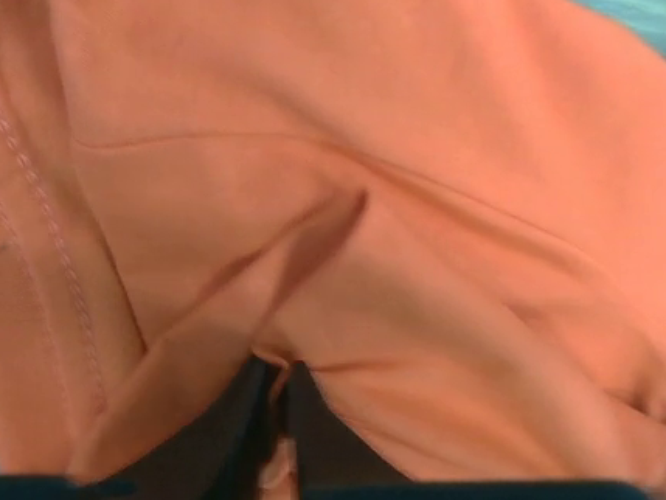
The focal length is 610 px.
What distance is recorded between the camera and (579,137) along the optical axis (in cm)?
14.9

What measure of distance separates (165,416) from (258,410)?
45 mm

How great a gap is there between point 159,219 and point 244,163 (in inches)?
0.84

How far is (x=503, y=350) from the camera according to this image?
6.27 inches

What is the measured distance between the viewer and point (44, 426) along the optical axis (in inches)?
5.46

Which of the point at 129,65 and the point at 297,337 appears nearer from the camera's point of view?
the point at 129,65

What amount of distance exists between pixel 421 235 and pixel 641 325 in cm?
8.4

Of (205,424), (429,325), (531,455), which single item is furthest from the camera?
(531,455)

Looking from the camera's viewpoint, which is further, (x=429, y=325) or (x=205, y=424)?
(x=429, y=325)

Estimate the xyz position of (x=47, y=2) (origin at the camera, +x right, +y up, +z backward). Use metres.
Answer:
(-0.052, 0.045, -0.110)

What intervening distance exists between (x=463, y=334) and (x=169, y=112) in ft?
0.29

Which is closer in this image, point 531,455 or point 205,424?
point 205,424

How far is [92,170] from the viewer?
11.8 centimetres

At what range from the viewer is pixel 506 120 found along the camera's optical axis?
0.14m

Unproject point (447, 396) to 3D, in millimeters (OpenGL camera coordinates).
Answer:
(31, -40, -163)

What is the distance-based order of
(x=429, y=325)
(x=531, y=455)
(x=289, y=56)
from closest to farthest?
1. (x=289, y=56)
2. (x=429, y=325)
3. (x=531, y=455)

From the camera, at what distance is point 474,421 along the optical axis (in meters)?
0.17

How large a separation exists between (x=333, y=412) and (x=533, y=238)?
79mm

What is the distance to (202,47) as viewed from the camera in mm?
118

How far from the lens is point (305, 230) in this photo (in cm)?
13.6

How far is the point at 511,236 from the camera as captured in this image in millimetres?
155

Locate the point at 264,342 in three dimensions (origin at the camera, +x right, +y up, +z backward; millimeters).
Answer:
(-16, -22, -141)
